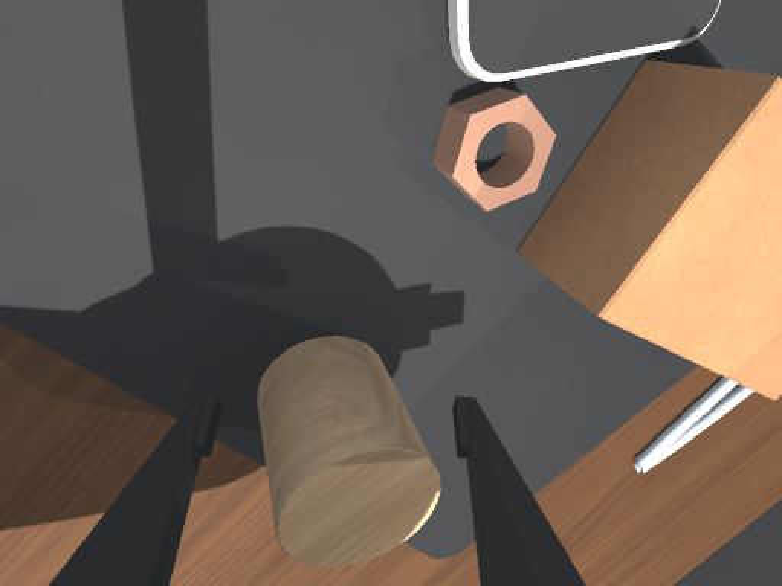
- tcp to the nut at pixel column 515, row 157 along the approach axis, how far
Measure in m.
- Looks like 0.050 m.
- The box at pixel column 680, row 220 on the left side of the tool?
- no
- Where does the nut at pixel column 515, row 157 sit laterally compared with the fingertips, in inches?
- Something like 1.9 in to the right.
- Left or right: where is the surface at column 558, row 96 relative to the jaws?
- Hmm, right.
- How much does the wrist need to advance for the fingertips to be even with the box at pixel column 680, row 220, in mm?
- Around 24 mm forward.
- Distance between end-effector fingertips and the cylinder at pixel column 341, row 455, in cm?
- 2.0 cm from the fingertips.
